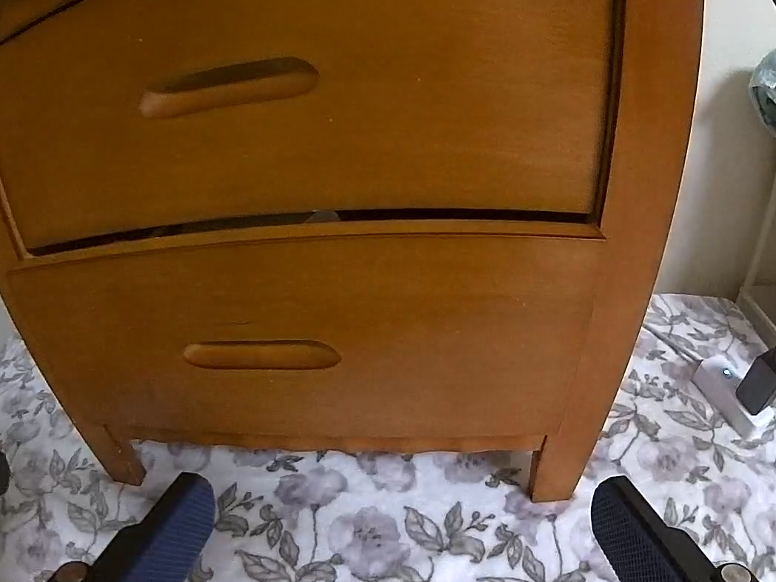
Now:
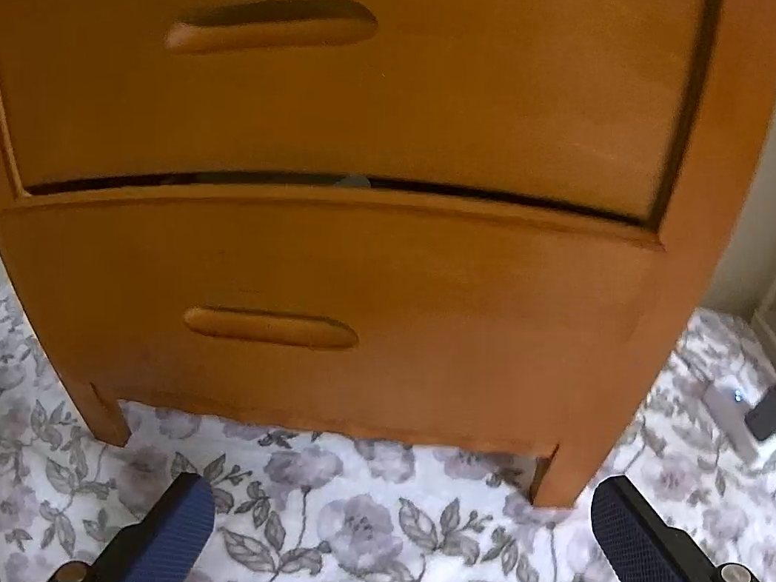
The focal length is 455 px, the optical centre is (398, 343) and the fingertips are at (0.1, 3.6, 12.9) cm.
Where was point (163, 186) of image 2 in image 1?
[152, 238]
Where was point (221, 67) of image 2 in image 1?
[191, 128]
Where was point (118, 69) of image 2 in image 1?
[101, 137]
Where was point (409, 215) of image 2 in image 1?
[374, 240]
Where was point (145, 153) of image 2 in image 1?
[134, 210]
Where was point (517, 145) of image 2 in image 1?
[461, 164]
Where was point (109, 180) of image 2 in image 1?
[105, 237]
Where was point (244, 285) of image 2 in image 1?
[233, 319]
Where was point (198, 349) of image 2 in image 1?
[198, 383]
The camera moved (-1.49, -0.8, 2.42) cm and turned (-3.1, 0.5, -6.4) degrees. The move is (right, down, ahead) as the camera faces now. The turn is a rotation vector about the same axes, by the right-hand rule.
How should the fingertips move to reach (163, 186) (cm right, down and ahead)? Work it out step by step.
Match in image 1: (152, 238)
Lens distortion: too large to triangulate
Estimated depth ≈ 20.4 cm
Right of the camera ≈ -12.3 cm
Down from the camera ≈ -8.1 cm
From the fingertips = (right, down, depth) − fingertips = (-12.3, -8.1, 20.4) − (0.1, 3.6, 12.9) = (-12.4, -11.7, 7.5) cm
Between the fingers? no
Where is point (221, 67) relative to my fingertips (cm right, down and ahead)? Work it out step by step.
Match in image 1: (191, 128)
Lens distortion: noticeable, but triangulation still works here
With the camera's turn undone = (191, 128) rotated by (3.1, -0.5, 6.4) degrees = (208, 73)
Disparity in x = 208 − 221 = -13 px
Pixels from centre = 208 − 398 = -190 px
Depth = (focal length × move right − pixels from centre × move ahead) ÷ disparity = (455 × (-1.49) − (-190) × 2.42) ÷ (-13) = (-677.95 − (-459.8)) ÷ (-13) = -218.15 ÷ (-13) = 16.8 cm
Right of the camera ≈ -8.1 cm
Down from the camera ≈ -12.6 cm
From the fingertips = (right, down, depth) − fingertips = (-8.1, -12.6, 16.8) − (0.1, 3.6, 12.9) = (-8.2, -16.2, 3.9) cm
Between the fingers? no
